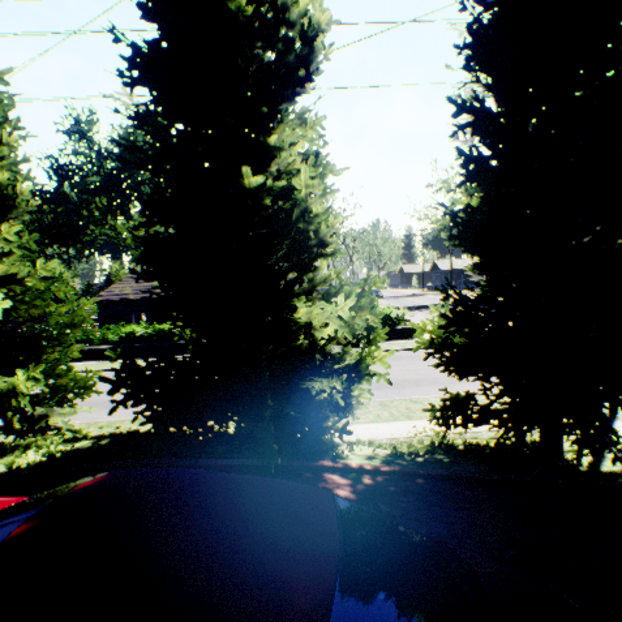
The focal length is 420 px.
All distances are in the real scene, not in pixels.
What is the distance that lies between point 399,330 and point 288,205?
19.5 metres

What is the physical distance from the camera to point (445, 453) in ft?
26.1

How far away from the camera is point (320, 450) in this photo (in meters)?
6.81

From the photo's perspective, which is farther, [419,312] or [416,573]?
[419,312]

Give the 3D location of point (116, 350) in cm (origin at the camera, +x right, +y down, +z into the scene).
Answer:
(-1127, 240, 2542)

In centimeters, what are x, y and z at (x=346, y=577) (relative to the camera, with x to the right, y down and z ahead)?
(19, 139, 205)

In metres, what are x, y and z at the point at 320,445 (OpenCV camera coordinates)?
(0.16, 2.07, 6.26)

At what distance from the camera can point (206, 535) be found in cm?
217

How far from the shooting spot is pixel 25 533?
219 cm

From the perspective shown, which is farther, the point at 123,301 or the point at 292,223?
the point at 123,301

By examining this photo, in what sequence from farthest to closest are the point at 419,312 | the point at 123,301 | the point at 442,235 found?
the point at 419,312, the point at 123,301, the point at 442,235

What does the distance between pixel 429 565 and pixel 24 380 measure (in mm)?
6787

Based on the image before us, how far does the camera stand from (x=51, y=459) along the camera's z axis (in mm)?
6502

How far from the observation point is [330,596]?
188 cm

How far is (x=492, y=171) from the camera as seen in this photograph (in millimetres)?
7107

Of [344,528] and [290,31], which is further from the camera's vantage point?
[290,31]

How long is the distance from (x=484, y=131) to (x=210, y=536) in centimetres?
750

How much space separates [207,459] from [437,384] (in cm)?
994

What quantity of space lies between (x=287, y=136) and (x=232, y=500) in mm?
5864

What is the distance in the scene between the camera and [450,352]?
27.6 feet

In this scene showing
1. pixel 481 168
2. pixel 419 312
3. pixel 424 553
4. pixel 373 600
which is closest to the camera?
pixel 373 600

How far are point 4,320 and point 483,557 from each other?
8235 millimetres

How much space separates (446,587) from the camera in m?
2.42
